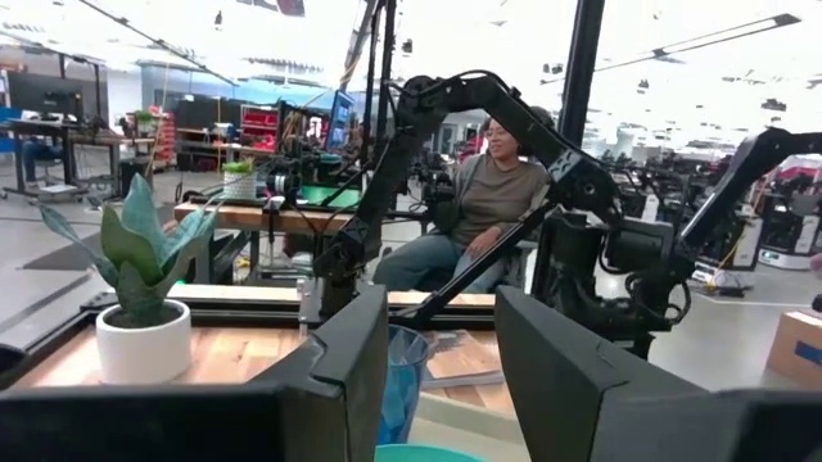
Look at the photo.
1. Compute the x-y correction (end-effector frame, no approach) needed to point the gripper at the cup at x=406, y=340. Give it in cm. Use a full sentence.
The sideways and vertical offset from the gripper's axis to the cup at x=406, y=340 is 1.9 cm left and 20.0 cm down.
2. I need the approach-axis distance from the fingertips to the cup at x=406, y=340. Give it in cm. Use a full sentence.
Projected onto the approach axis, the distance from the fingertips to the cup at x=406, y=340 comes to 27.8 cm.
